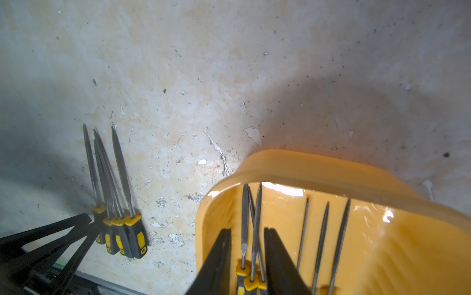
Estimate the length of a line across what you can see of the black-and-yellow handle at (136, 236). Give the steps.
Actual size ≈ 5.8 cm
Edge pixels: (132, 218), (141, 257)
Apparent size = √((141 - 132)² + (257 - 218)²) = 40 px
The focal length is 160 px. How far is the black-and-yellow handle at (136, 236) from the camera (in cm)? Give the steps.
Depth = focal length × actual size / apparent size = 160 × 5.8 / 40 = 23.2 cm
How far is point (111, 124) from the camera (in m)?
0.189
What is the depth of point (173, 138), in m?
0.174
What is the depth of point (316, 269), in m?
0.175
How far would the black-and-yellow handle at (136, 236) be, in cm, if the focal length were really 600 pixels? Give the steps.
Depth = focal length × actual size / apparent size = 600 × 5.8 / 40 = 87.0 cm
